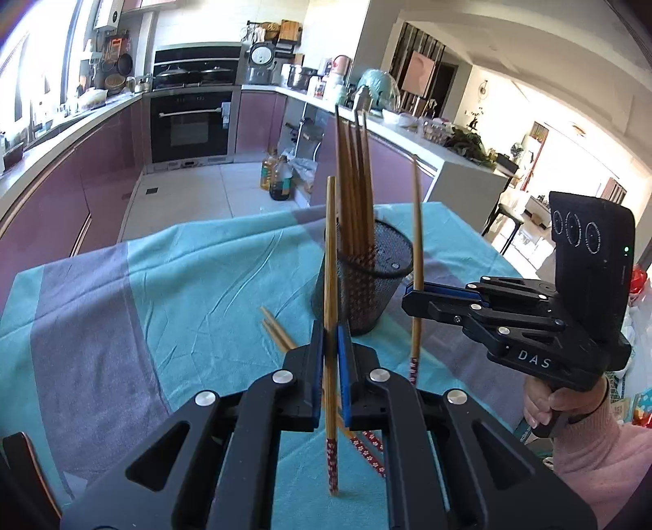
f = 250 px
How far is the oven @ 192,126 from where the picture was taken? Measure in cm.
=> Somewhere near 167 centimeters.
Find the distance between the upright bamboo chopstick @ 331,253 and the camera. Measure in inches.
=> 6 inches.
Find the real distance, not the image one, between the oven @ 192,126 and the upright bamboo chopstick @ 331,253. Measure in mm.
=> Best guess: 2232 millimeters.
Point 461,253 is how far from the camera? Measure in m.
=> The camera is 0.40 meters from point 461,253.
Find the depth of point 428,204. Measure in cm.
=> About 54 centimeters from the camera.
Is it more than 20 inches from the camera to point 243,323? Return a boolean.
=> false
